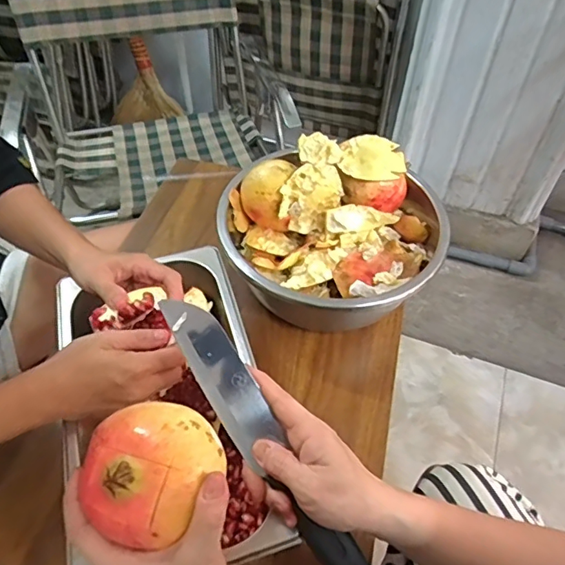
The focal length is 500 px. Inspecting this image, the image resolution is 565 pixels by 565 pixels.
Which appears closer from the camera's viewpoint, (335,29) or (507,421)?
(507,421)

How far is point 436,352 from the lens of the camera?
112.4 centimetres

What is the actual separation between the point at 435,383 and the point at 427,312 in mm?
187

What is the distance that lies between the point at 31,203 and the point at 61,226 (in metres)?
0.058

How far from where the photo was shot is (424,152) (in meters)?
1.159

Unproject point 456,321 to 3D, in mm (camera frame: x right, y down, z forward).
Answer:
(415, 92, 1179)

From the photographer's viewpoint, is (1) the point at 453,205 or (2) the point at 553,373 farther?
(1) the point at 453,205

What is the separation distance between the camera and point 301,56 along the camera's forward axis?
1.237 meters

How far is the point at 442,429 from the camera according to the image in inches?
39.64

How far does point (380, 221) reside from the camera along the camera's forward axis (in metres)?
0.598

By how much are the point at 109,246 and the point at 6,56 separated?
0.958 metres

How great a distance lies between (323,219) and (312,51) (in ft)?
2.560

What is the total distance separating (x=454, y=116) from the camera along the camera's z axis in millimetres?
1070

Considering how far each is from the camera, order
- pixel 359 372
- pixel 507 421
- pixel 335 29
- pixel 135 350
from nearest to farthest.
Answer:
pixel 135 350, pixel 359 372, pixel 507 421, pixel 335 29

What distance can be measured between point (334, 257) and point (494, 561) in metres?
0.328

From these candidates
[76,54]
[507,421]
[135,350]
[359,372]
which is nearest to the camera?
[135,350]

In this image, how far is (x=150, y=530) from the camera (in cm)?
30.6

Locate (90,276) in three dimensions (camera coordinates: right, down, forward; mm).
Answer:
(-176, -6, 469)

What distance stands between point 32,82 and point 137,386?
91.6 cm

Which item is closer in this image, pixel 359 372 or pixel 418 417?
pixel 359 372

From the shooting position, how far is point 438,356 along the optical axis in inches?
44.01

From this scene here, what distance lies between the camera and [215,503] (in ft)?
1.017

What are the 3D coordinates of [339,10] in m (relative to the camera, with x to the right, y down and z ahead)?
(0.129, -0.616, 1.110)
